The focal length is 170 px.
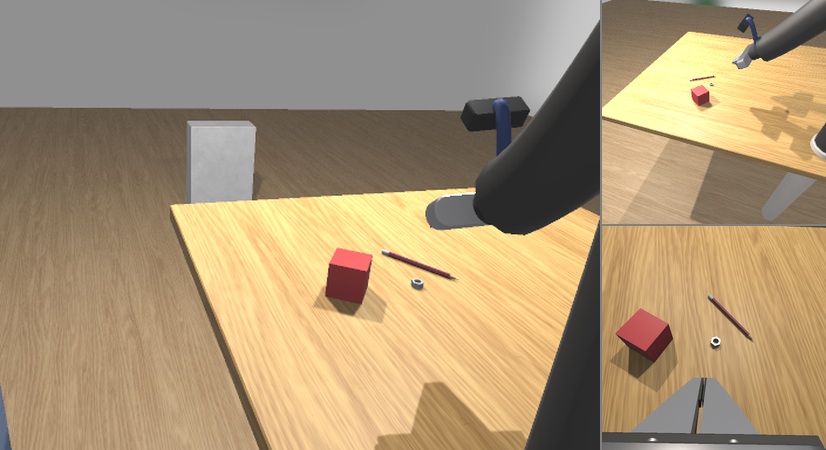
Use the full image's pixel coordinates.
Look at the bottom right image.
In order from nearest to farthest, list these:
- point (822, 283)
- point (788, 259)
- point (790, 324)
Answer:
1. point (790, 324)
2. point (822, 283)
3. point (788, 259)

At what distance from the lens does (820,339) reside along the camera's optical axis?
322 millimetres

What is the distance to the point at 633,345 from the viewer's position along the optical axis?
235 mm

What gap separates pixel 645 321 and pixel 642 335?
0.02m

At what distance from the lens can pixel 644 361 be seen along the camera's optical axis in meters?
0.27

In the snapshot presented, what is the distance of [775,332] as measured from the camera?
1.052 ft

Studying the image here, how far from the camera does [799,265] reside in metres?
0.41

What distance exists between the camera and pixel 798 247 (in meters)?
0.45

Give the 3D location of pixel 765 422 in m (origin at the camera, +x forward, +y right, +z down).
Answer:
(0.249, 0.078, 0.128)

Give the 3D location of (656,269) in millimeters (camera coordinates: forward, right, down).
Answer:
(364, -126, -149)

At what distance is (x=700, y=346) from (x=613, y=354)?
0.14 metres

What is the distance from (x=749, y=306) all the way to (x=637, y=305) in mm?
221

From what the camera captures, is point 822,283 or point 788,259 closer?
point 822,283

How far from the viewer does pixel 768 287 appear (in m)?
0.37

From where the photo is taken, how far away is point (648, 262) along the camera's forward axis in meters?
0.37

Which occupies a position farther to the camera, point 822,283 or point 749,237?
point 749,237

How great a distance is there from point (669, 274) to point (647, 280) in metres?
0.05

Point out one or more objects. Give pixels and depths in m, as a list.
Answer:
- nut (716,339): 0.298 m
- pencil (730,316): 0.319 m
- block (645,335): 0.239 m
